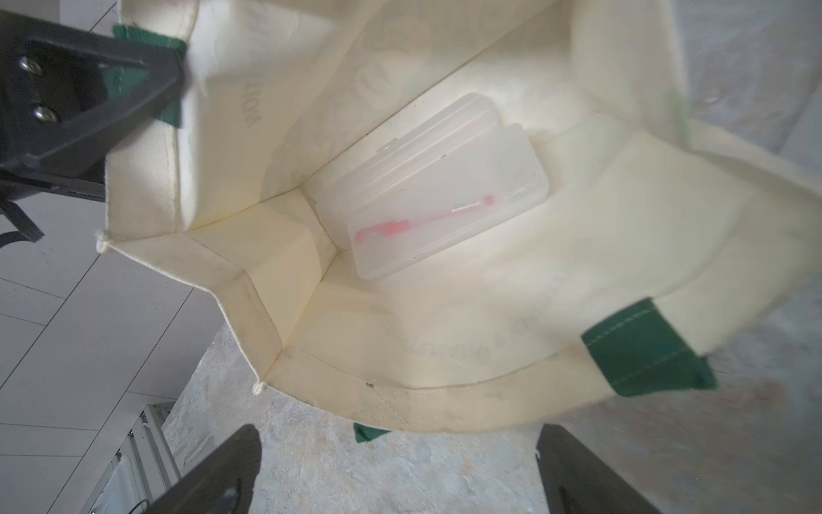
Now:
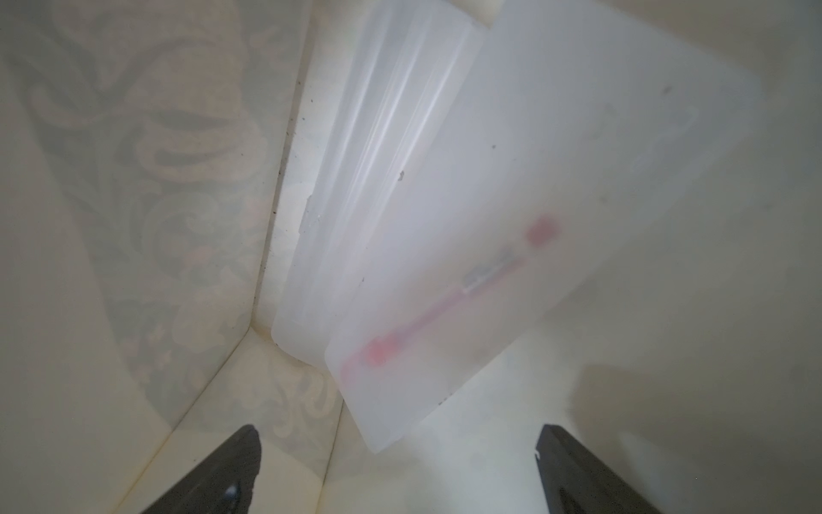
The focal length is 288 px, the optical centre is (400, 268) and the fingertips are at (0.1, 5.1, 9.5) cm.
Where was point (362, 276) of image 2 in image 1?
[402, 188]
